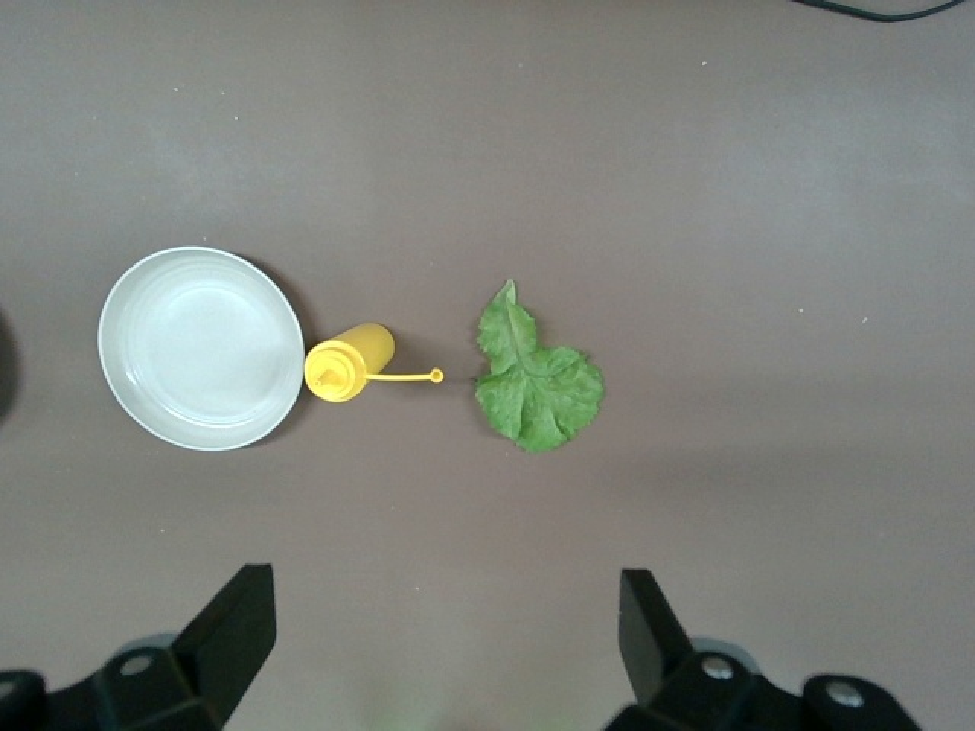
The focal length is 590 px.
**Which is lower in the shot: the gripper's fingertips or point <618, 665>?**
Point <618, 665> is lower in the shot.

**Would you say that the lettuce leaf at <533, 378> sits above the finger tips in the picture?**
Yes.

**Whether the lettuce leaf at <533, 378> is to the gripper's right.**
Yes

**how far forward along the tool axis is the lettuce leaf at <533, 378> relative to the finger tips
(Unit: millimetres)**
415 mm from the fingertips.

